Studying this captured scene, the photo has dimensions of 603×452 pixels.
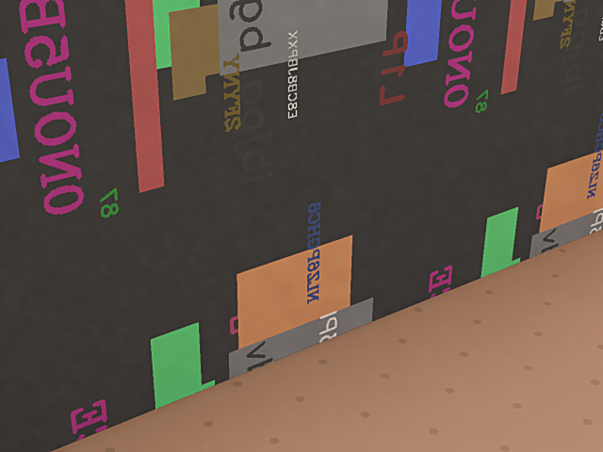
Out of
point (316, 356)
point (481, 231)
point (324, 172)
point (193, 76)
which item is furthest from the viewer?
point (481, 231)

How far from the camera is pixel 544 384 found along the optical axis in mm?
288

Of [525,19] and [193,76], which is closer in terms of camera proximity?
[193,76]

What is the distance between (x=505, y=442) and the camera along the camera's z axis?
0.265 meters

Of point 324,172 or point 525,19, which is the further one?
point 525,19

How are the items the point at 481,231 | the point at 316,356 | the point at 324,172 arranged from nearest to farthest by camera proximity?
the point at 324,172 < the point at 316,356 < the point at 481,231

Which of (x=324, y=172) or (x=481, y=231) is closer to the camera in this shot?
(x=324, y=172)

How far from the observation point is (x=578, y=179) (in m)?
0.352

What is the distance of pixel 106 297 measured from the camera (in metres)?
0.250

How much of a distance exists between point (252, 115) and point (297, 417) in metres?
0.085

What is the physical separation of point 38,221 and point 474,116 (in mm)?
143

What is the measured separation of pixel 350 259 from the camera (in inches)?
11.74

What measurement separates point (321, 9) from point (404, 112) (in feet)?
0.154

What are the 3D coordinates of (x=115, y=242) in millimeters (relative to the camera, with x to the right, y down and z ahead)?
(-47, 4, 245)

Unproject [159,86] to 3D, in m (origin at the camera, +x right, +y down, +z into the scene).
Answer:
(-0.034, -0.034, 0.235)

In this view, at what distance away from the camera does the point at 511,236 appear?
13.45 inches

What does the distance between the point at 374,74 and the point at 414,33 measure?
0.017m

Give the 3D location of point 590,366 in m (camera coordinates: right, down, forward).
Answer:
(0.087, 0.043, 0.296)

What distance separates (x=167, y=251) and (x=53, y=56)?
0.063m

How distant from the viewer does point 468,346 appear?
12.01 inches

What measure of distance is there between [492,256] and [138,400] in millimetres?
137

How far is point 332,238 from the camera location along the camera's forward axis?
0.290 metres

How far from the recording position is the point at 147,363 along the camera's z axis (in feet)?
0.875
